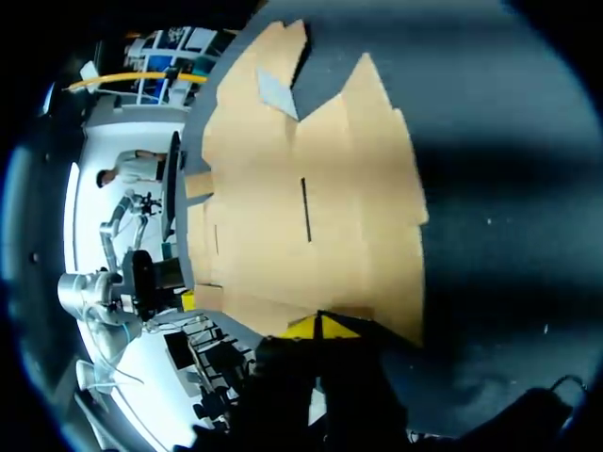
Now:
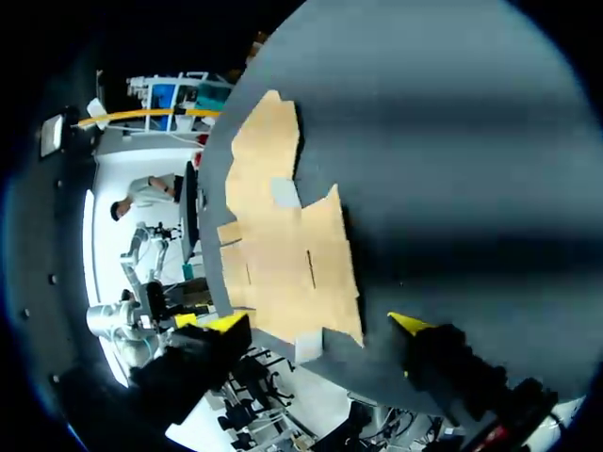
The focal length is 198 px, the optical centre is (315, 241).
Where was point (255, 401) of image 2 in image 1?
[231, 389]
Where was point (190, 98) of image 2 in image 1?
[186, 70]
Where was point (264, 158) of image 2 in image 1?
[253, 84]
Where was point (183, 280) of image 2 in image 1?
[161, 259]
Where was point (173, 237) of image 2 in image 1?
[153, 212]
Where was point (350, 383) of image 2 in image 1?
hidden
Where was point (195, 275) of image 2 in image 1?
[173, 255]
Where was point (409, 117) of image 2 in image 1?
[458, 20]
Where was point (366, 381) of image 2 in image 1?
hidden
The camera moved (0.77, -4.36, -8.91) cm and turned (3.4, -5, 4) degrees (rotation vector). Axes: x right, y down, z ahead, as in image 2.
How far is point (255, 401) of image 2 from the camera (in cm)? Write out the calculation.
Same point in image 1: (231, 389)
Lens distortion: too large to triangulate
Depth by eye ≈ 187.8 cm
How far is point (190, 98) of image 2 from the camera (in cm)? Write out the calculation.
Same point in image 1: (186, 70)
Lens distortion: too large to triangulate
Depth by eye ≈ 167.6 cm
